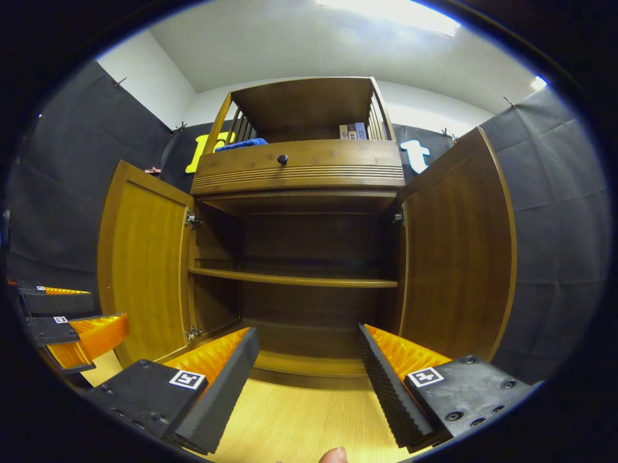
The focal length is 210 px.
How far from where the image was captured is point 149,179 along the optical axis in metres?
0.312

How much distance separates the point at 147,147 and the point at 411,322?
1.424 m

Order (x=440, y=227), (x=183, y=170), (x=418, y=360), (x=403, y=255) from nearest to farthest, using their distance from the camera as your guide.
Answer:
(x=418, y=360)
(x=440, y=227)
(x=403, y=255)
(x=183, y=170)

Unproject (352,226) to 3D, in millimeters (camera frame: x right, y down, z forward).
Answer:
(178, -26, 827)

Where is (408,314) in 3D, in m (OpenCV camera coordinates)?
(0.202, 0.188, 0.351)

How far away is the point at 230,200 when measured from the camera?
531 millimetres

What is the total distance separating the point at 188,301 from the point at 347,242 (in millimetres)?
623

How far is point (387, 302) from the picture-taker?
1.726 ft

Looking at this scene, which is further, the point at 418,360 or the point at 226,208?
the point at 226,208

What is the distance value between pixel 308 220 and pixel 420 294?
1.962ft

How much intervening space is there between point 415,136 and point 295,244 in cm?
112.7

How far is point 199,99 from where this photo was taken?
1.486 metres

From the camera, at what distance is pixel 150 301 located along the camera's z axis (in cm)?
32.0

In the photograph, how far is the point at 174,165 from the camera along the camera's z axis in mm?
965

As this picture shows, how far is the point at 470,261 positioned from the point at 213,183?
579 millimetres

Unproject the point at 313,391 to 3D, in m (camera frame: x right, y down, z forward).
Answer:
(0.017, 0.509, 0.410)

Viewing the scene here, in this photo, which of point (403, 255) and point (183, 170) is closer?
point (403, 255)

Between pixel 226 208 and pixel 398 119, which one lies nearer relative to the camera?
pixel 226 208

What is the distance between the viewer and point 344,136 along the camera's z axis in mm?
749

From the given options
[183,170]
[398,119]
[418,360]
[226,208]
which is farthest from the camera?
[398,119]

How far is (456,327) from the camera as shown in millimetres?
194

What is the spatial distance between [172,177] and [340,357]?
49.48 inches

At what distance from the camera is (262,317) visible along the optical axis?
0.819 meters
